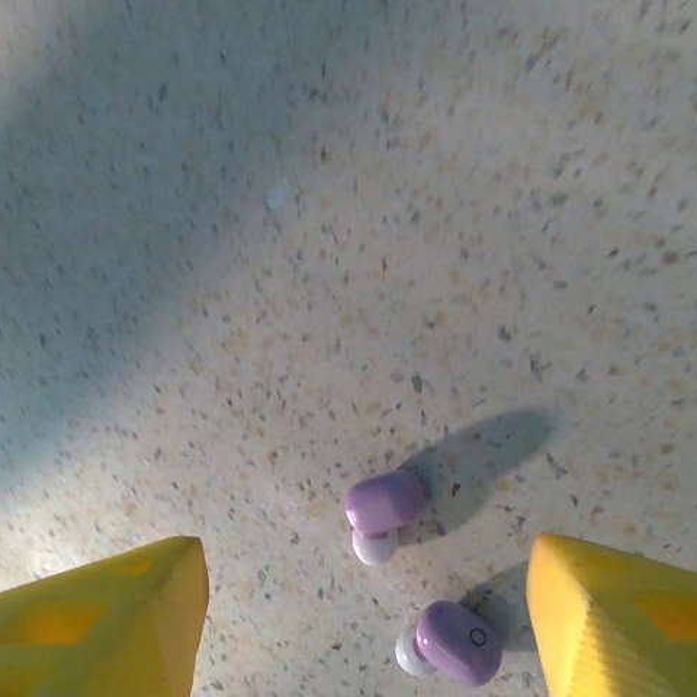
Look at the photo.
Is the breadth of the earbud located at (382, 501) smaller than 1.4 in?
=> yes
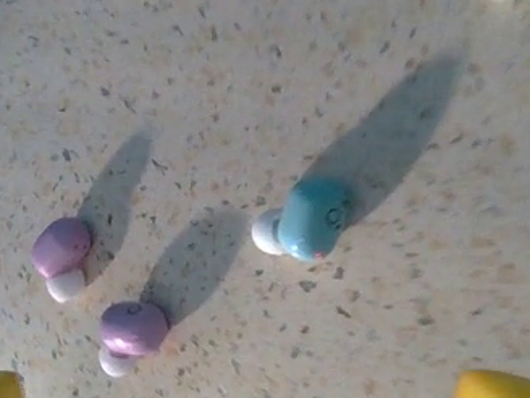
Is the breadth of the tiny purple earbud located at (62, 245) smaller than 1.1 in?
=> yes
